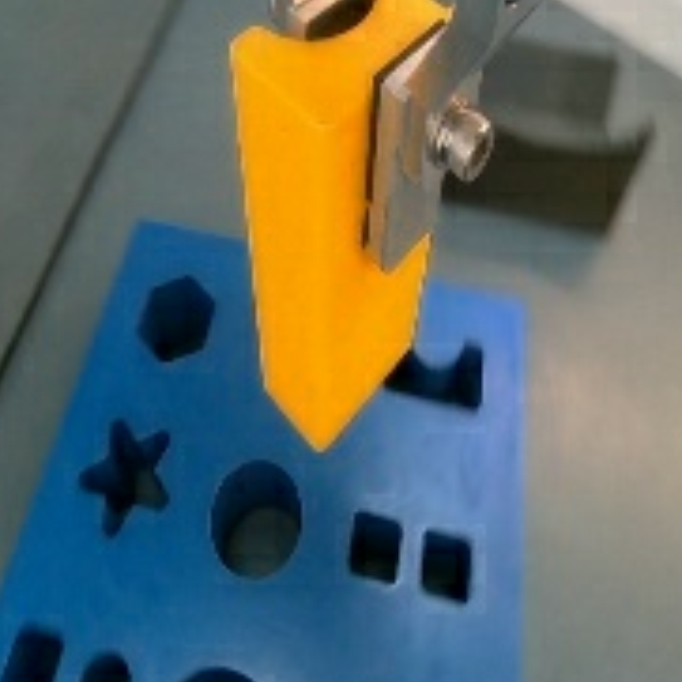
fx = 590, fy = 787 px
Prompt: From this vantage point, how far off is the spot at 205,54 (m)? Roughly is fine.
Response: Around 0.48 m.

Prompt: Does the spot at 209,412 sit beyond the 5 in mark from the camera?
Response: Yes.

